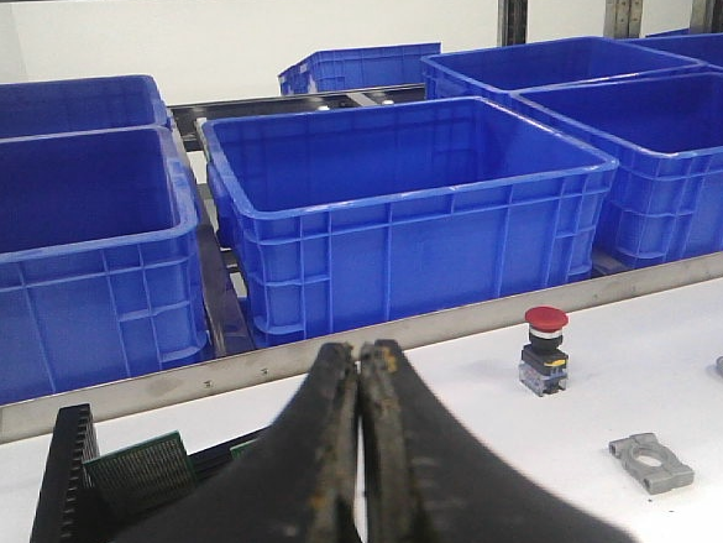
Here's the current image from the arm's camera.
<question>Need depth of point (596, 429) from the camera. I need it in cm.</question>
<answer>about 54 cm</answer>
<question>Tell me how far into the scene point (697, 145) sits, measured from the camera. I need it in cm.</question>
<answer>about 111 cm</answer>
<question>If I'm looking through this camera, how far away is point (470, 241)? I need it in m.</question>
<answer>about 0.65 m</answer>
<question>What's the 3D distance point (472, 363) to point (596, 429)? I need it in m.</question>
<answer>about 0.14 m</answer>
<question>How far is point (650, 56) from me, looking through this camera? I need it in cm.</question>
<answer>about 119 cm</answer>
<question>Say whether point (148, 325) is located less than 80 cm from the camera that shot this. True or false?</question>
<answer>true</answer>
